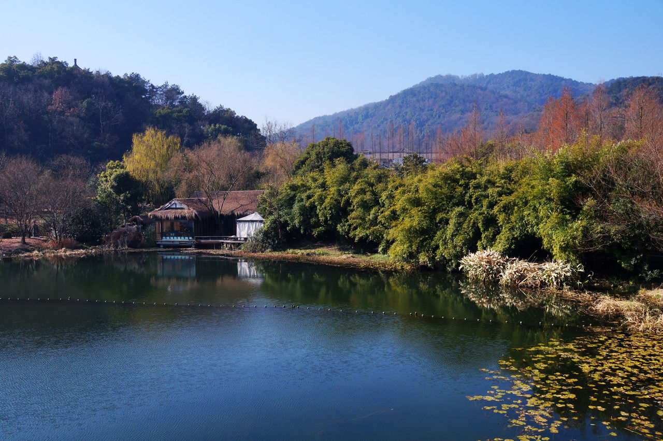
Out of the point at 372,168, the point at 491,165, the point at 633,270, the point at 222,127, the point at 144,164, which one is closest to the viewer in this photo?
the point at 633,270

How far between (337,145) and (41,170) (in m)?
24.5

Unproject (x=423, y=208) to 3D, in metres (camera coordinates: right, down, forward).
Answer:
(3.87, -0.50, 21.11)

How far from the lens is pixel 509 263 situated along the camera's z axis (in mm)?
17438

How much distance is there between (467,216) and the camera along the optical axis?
65.0 feet

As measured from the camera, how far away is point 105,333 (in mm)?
12062

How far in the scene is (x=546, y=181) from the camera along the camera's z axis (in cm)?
1716

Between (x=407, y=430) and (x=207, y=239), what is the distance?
25.9 m

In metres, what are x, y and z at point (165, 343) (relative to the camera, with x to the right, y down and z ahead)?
(-3.70, 2.75, 11.23)

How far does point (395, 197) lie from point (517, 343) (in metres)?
12.7

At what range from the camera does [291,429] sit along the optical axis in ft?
24.1

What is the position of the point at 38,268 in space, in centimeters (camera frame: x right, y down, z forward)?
(-1332, 216, 2288)

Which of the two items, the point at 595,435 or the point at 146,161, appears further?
the point at 146,161

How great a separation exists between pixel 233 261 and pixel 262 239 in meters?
3.11

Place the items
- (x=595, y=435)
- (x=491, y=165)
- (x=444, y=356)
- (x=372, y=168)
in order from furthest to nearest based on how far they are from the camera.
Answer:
(x=372, y=168)
(x=491, y=165)
(x=444, y=356)
(x=595, y=435)

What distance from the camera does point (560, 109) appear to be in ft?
121

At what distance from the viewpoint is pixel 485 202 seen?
63.6 ft

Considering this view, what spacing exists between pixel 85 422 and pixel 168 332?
15.1ft

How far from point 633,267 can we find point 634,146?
3.89m

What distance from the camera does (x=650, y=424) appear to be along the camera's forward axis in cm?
720

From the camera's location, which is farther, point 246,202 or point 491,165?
point 246,202

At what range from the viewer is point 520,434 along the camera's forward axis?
696 centimetres

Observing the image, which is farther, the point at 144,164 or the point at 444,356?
the point at 144,164
